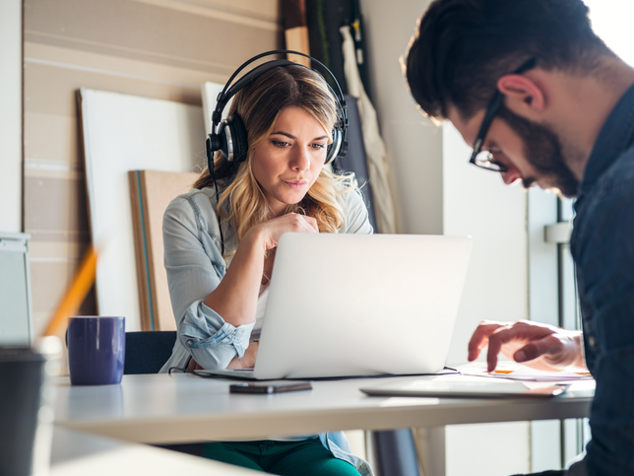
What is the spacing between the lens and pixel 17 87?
103 inches

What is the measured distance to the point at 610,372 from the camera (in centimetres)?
63

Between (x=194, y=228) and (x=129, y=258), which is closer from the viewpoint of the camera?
(x=194, y=228)

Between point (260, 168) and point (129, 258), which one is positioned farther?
point (129, 258)

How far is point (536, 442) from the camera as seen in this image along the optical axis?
2.64 metres

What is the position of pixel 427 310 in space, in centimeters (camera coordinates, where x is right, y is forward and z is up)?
(19, 108, -12)

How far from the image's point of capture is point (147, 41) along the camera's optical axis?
9.74 feet

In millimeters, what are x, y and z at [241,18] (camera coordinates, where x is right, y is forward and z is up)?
(-373, 3221, 1089)

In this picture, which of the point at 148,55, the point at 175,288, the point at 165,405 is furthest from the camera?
the point at 148,55

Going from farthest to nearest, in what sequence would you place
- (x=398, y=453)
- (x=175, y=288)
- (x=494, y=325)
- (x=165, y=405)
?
(x=398, y=453), (x=175, y=288), (x=494, y=325), (x=165, y=405)

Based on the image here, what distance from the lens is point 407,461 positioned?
2.42 metres

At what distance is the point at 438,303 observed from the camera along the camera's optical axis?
109 centimetres

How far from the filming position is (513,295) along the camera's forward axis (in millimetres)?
2652

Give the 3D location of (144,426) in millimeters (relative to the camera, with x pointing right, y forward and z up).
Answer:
(-184, 692, -200)

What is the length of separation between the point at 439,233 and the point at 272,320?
1.75 metres

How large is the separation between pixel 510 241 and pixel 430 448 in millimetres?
909

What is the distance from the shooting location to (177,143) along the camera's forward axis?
292cm

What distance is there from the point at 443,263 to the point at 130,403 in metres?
0.54

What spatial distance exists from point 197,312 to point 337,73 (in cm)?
199

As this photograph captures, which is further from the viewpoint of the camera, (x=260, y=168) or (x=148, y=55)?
(x=148, y=55)

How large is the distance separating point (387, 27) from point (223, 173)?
1517 mm

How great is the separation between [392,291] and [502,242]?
1734 millimetres

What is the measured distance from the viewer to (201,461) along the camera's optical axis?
17.2 inches
